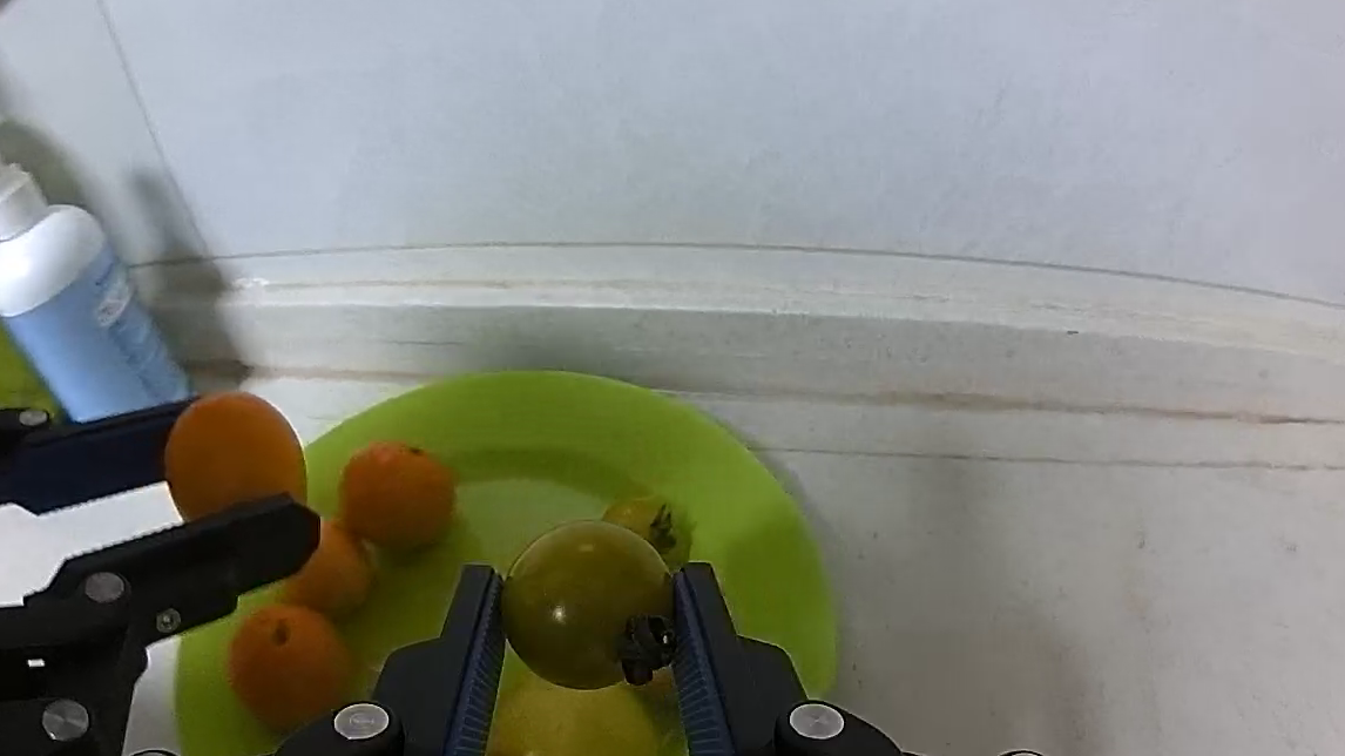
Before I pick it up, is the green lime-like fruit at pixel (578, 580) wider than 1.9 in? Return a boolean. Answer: false
